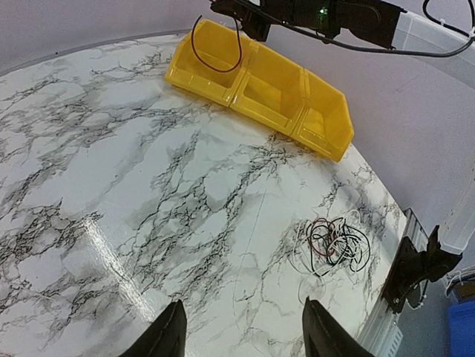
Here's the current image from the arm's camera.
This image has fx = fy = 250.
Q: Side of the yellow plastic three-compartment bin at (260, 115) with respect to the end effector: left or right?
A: The yellow plastic three-compartment bin at (260, 115)? right.
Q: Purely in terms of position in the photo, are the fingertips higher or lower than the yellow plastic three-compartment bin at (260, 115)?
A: In the photo, the fingertips appear lower than the yellow plastic three-compartment bin at (260, 115).
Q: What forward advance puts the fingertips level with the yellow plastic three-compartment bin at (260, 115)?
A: Around 37 cm forward.
